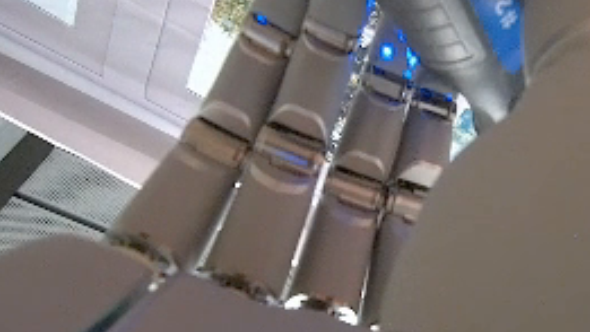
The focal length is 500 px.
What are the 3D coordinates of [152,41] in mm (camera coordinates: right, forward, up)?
(-174, 706, 147)

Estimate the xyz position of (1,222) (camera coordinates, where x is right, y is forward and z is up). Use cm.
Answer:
(-73.8, 148.2, -14.1)

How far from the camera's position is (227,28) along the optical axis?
663 millimetres

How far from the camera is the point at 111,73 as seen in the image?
754 mm

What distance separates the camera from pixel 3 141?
1.547 meters

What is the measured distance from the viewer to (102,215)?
1.583 metres

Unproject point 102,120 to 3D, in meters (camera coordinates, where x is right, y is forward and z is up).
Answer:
(-0.271, 0.815, 0.059)

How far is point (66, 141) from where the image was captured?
33.36 inches

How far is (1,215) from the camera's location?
1492 mm

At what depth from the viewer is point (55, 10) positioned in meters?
0.719

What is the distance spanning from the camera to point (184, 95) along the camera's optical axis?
742 millimetres

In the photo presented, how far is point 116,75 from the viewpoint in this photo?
29.69 inches
